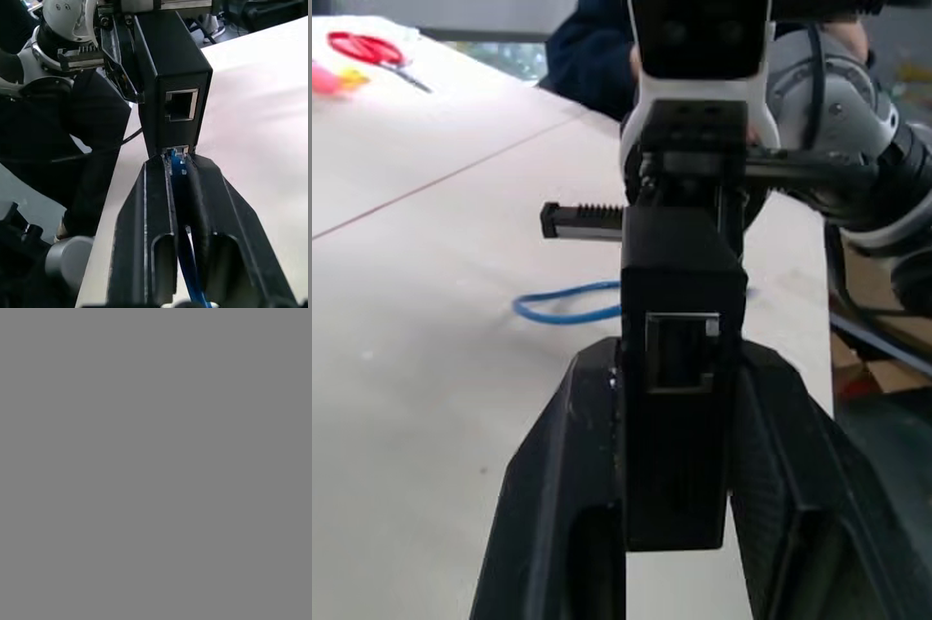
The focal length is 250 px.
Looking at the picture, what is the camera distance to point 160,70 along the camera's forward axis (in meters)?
0.087

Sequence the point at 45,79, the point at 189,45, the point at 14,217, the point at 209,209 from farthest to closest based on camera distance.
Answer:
the point at 14,217, the point at 45,79, the point at 189,45, the point at 209,209

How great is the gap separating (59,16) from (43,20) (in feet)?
0.078

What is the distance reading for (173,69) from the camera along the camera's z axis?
87 millimetres

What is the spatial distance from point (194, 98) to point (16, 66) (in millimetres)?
268

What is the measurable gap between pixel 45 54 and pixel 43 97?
0.058 m

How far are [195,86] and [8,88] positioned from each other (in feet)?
0.886

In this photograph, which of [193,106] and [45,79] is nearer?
[193,106]

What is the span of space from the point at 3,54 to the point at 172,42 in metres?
0.258

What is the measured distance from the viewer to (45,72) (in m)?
0.291

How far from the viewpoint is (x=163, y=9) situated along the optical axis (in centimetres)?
11.1

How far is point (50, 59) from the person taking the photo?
10.95 inches

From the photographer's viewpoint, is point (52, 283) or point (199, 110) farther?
point (52, 283)

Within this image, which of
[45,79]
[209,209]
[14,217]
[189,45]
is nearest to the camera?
[209,209]

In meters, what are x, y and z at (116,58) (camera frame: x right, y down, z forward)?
(-0.017, -0.042, 0.111)

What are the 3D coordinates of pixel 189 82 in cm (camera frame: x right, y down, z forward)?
(1.2, -2.5, 8.9)

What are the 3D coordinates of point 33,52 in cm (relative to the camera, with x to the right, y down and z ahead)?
(-13.6, -11.4, 28.2)

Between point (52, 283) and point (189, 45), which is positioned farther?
point (52, 283)

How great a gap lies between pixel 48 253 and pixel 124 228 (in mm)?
399

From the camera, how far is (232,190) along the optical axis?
71 mm

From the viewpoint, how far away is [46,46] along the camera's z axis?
268 mm

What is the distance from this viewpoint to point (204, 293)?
0.223 feet

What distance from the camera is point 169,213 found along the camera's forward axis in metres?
0.063
